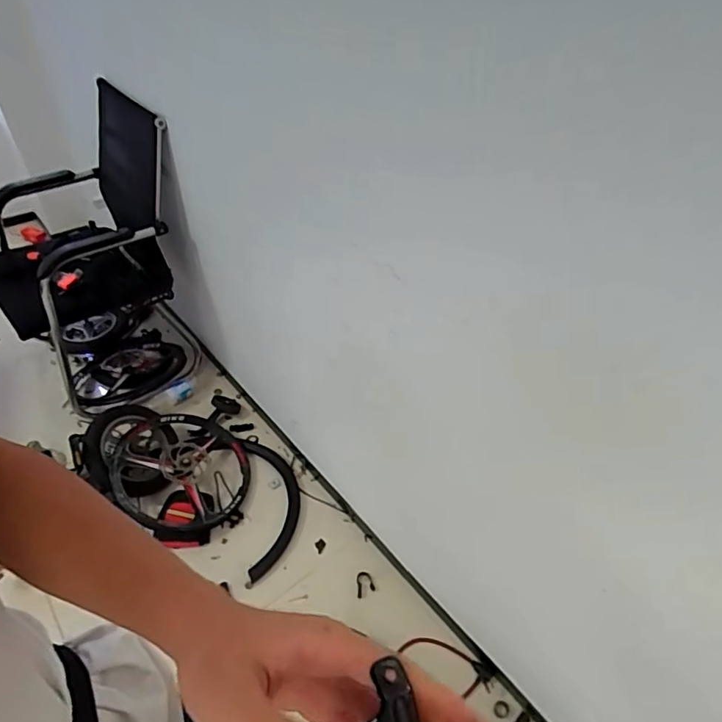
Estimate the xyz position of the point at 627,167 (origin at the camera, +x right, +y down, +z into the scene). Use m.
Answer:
(0.303, -0.220, 0.575)

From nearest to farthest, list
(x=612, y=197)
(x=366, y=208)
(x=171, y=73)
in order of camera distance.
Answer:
(x=612, y=197) < (x=366, y=208) < (x=171, y=73)

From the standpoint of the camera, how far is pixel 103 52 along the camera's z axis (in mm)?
1393

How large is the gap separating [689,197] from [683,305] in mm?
275

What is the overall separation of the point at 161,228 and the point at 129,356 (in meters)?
0.555

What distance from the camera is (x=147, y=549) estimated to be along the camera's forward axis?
328 millimetres

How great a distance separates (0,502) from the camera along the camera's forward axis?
33.7 cm

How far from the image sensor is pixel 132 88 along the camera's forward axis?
139.7 centimetres

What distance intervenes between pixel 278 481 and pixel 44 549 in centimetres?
135.9

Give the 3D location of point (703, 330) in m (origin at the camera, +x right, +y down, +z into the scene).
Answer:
(0.598, -0.053, 0.885)

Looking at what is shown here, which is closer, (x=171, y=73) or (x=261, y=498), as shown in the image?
(x=171, y=73)

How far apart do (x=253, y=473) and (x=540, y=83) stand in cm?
149.2

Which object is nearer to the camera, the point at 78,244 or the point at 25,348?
the point at 78,244

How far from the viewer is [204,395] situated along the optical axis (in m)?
1.868

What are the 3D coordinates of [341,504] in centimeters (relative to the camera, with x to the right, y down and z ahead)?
(-6.4, 45.6, 161.3)

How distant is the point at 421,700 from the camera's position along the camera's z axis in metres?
0.230

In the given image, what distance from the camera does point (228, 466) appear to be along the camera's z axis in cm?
165.1

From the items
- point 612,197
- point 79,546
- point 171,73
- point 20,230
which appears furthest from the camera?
point 20,230

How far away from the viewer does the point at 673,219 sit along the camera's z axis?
0.664 m

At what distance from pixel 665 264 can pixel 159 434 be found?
144.9 centimetres

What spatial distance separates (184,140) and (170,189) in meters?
0.263

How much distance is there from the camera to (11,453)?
0.375 m

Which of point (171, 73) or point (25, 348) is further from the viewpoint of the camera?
point (25, 348)
